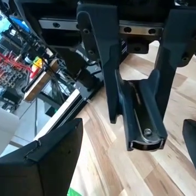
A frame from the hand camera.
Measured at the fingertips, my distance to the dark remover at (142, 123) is 1.3 centimeters.
